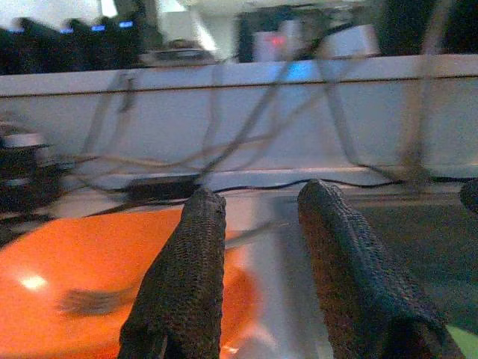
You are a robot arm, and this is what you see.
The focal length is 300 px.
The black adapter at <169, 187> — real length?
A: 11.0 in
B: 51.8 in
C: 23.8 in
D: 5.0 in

D

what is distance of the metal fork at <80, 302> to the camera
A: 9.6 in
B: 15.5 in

A

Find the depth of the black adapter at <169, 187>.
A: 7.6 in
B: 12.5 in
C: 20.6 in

C

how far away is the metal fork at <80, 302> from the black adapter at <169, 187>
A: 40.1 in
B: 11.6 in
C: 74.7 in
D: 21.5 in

B

